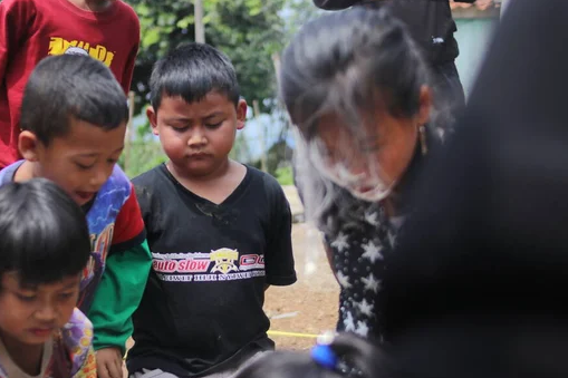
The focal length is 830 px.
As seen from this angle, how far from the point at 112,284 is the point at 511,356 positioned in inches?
78.6

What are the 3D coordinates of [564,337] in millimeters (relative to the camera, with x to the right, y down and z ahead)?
(280, 148, 836)

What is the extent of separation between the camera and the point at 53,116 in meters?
2.41

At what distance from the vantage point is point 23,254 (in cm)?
209

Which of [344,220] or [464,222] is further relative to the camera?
[344,220]

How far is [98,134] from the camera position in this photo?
7.84 ft

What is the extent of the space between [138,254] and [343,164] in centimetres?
84

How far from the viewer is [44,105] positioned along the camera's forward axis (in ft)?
7.95

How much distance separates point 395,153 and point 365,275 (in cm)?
43

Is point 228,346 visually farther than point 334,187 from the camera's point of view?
Yes

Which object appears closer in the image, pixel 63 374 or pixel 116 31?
pixel 63 374

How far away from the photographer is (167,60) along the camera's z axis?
9.90ft

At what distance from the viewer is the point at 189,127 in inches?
113

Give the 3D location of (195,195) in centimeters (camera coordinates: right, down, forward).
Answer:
(-30, 2, 288)

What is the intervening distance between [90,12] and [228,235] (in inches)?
36.6

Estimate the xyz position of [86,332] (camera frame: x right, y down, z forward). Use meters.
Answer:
(-0.55, 0.40, 2.31)

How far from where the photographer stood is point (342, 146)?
220 cm

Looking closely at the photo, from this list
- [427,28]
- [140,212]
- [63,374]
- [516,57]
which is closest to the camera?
[516,57]

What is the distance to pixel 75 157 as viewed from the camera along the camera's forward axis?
238 cm

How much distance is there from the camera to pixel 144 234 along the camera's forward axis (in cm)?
270

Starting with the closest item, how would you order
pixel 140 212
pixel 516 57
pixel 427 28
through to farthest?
pixel 516 57, pixel 140 212, pixel 427 28

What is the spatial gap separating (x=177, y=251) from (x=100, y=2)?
0.95m

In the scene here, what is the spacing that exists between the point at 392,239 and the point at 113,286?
964 mm
